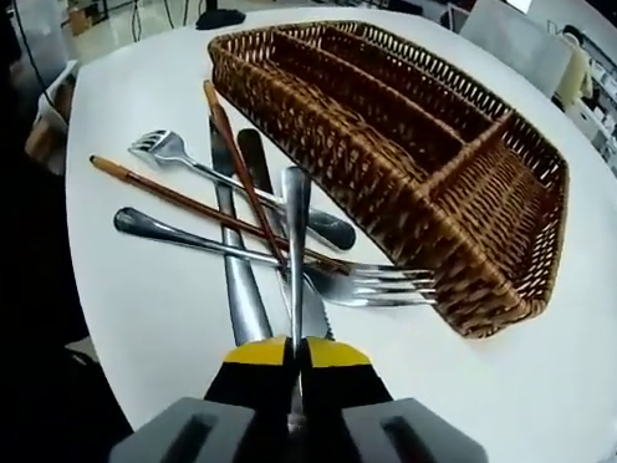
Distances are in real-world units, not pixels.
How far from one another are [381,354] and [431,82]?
0.257 m

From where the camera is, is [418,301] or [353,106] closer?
[418,301]

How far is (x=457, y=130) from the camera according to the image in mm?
231

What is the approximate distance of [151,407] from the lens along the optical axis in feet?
0.313

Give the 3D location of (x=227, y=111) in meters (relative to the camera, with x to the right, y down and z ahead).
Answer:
(-0.074, -0.111, 0.217)

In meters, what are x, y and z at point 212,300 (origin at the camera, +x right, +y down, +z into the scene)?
(-0.051, 0.037, 0.132)

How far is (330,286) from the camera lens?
142 mm

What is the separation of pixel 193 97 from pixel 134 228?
160 mm

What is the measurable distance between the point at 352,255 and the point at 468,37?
3.816ft

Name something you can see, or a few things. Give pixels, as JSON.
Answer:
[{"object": "utensil handle", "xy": [296, 215]}]

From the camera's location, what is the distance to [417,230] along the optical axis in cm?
13.2

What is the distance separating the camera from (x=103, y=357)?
10.3cm

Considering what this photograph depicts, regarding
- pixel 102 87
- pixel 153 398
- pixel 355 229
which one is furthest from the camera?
pixel 102 87

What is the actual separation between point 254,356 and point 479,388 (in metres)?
0.140

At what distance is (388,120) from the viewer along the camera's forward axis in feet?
0.663

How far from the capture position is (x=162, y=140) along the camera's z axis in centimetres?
17.2

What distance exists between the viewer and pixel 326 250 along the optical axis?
0.505 ft

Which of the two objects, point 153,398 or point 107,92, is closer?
point 153,398
